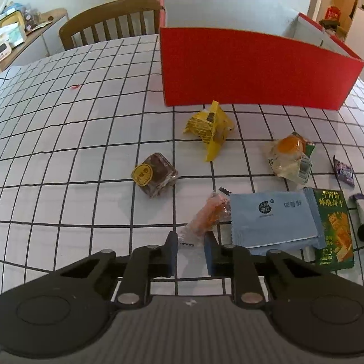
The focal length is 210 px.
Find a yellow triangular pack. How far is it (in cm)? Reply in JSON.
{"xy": [210, 129], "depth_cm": 19.1}
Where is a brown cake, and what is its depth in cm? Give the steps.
Pixel: (154, 173)
Endpoints: (140, 187), (170, 162)
Size in the image = √((170 − 140)² + (187 − 162)²) = 39 px
Physical size ≈ 3.4 cm
Distance from the camera = focal length × physical size ÷ size in the image = 210 × 3.4 ÷ 39 = 18.3 cm
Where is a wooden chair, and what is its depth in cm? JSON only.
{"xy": [108, 25], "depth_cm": 64.4}
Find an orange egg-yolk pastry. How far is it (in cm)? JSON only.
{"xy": [290, 156], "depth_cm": 18.1}
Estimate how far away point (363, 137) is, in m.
0.247
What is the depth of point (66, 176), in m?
0.203
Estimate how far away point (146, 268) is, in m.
0.078
